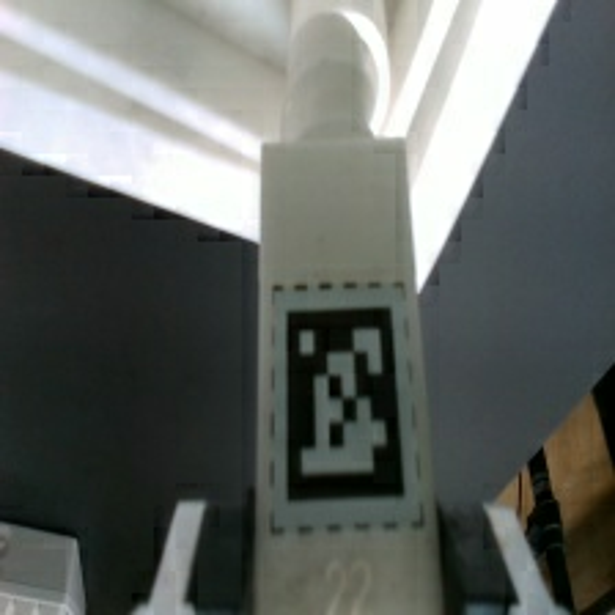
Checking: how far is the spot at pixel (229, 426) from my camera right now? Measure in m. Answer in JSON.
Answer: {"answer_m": 0.289}
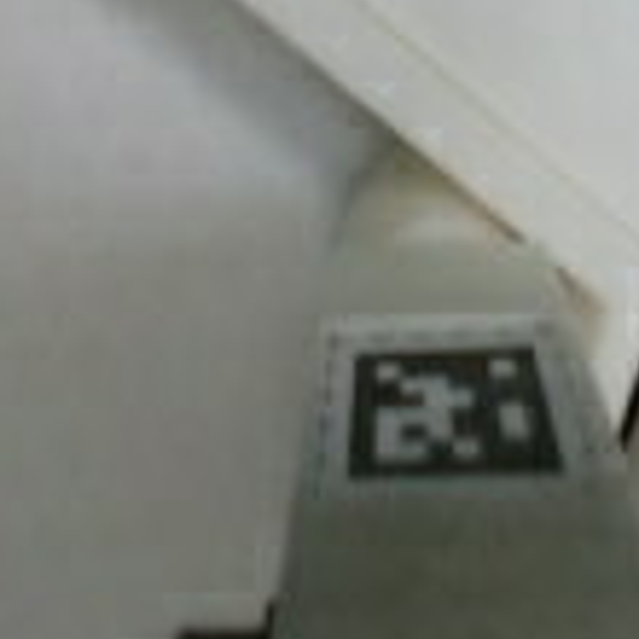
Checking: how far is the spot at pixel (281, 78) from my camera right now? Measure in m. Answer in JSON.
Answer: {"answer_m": 0.150}
